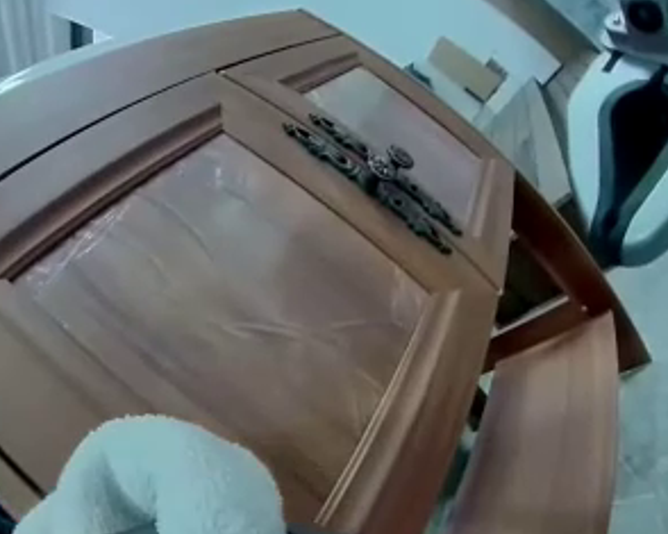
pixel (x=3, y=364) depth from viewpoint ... 8.8 centimeters
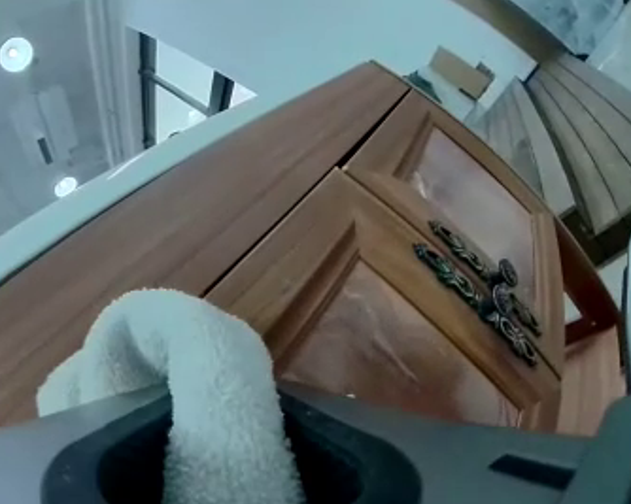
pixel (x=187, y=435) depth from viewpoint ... 5.9 centimeters
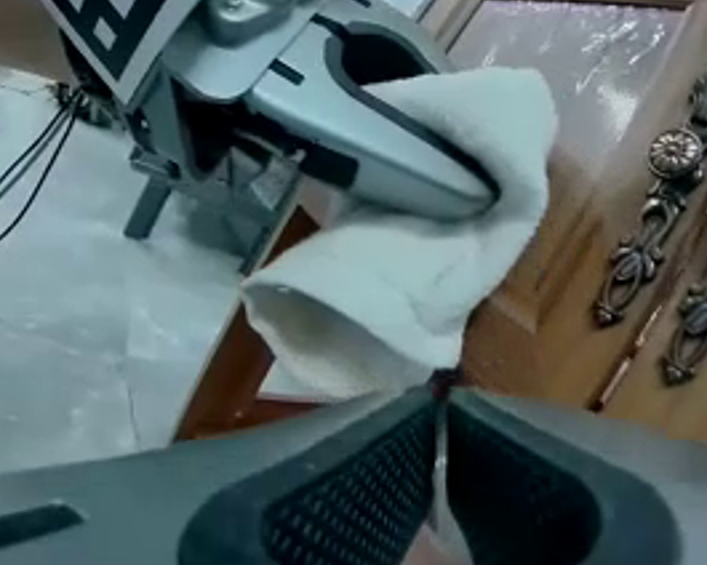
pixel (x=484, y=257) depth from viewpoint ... 15.5 centimeters
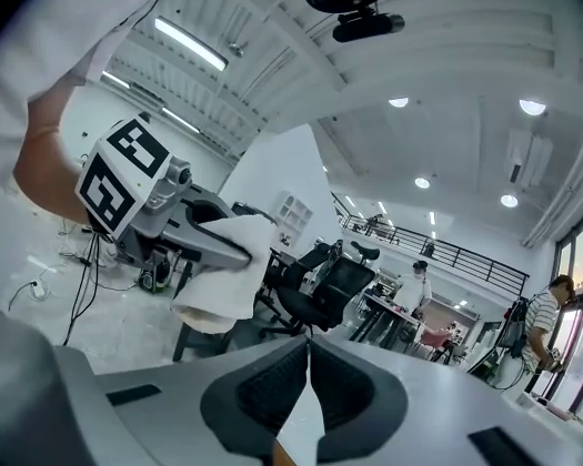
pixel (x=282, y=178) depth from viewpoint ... 351.7 centimeters
